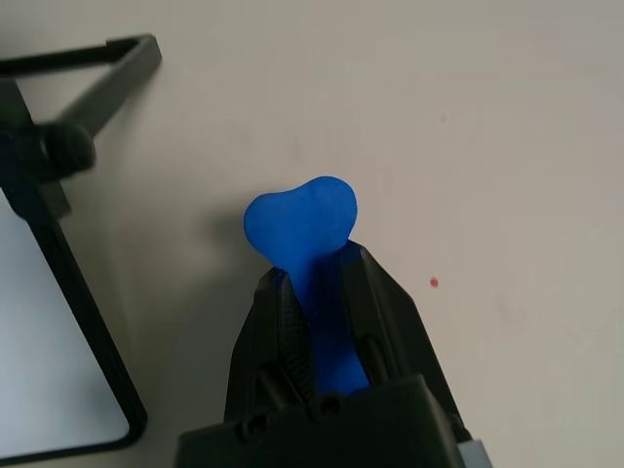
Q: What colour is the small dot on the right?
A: The small dot is red.
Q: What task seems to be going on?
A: A robot gripper seems to be picking up or holding a small object above a plain surface.
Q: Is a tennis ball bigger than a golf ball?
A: Yes, a tennis ball is bigger than a golf ball.
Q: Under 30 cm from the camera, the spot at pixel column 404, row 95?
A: Yes
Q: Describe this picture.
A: A black gripper holds a blue bone-shaped object over a pale surface, with a dark-framed object at the left edge.
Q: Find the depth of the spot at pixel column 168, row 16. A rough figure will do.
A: Depth: 18 cm.
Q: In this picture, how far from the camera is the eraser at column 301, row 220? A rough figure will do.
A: I'd estimate 12 cm.
